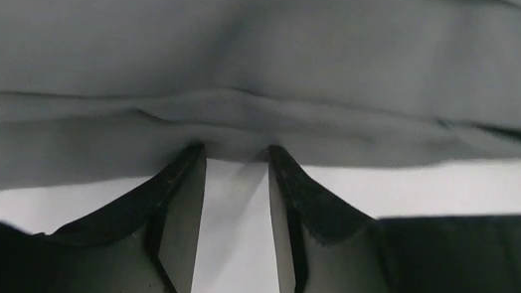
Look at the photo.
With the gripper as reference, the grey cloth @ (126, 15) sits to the left.
